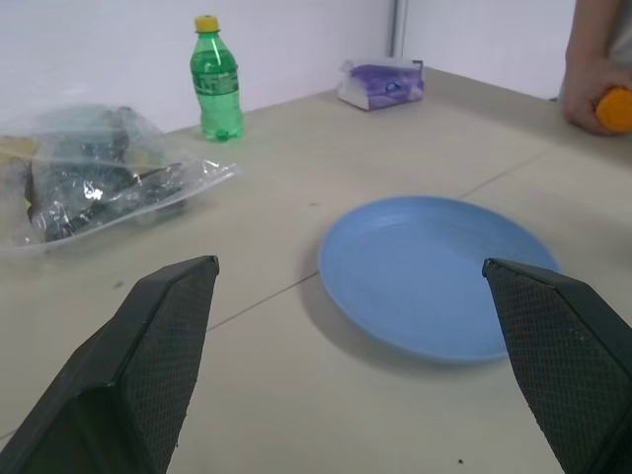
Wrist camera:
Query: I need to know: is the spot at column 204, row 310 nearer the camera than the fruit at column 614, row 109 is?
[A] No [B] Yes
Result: [B]
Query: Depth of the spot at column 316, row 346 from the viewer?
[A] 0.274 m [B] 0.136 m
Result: [A]
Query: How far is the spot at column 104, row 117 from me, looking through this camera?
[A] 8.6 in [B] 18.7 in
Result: [B]
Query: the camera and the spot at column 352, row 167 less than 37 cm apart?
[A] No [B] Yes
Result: [A]
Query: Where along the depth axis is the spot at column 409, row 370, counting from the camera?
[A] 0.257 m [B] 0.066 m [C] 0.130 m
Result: [A]
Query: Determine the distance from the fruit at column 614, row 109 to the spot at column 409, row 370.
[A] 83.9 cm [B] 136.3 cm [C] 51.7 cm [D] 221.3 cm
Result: [C]
